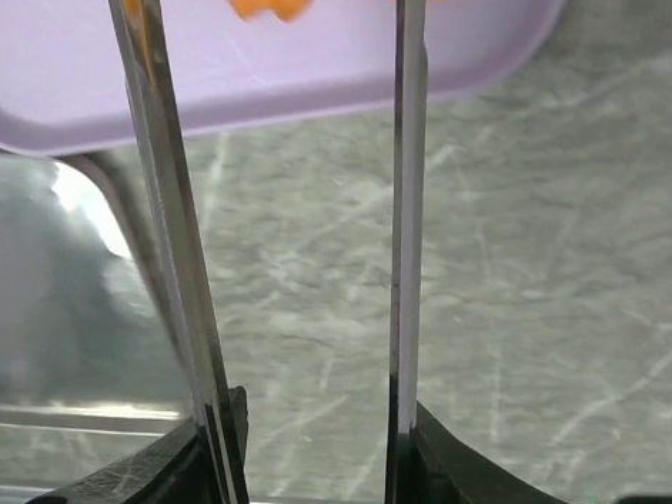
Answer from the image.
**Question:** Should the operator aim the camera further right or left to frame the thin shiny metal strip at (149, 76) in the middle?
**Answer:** left

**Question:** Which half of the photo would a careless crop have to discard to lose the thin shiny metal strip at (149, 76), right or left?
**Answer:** left

